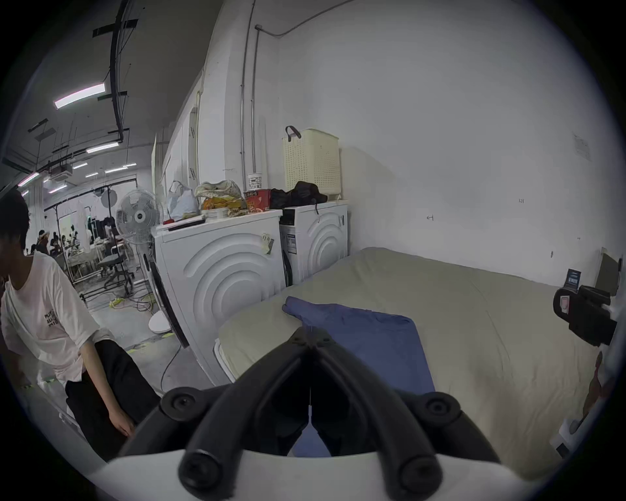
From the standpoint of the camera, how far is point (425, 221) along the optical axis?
3.595 ft

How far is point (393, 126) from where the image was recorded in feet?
3.39

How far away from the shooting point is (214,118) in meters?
1.34

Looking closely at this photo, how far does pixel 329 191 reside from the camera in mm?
1259

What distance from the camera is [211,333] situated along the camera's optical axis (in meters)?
0.64

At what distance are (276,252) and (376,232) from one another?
839 millimetres

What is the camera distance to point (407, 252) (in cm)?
123.7

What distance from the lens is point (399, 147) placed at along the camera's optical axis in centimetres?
106.5

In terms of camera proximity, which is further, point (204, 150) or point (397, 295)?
point (204, 150)

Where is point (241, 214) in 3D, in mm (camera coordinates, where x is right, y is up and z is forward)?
(-307, 156, 739)

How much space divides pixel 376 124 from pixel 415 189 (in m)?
0.56

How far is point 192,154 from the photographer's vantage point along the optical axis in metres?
1.85

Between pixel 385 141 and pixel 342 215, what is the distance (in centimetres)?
63.9

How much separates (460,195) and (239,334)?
4.495 ft

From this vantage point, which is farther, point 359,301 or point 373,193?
point 373,193

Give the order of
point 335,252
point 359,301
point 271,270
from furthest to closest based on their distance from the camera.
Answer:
point 335,252
point 271,270
point 359,301

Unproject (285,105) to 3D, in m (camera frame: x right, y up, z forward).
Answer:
(-0.303, 1.562, 1.569)

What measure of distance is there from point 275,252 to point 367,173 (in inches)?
36.80

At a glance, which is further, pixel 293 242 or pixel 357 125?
pixel 357 125

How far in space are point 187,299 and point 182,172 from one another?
8.227 ft

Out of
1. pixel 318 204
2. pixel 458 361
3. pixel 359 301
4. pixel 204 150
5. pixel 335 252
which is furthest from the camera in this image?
pixel 204 150

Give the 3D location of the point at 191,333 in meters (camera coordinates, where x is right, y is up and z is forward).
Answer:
(-0.475, -0.318, 0.574)

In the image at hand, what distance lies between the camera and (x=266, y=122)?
1.55 m
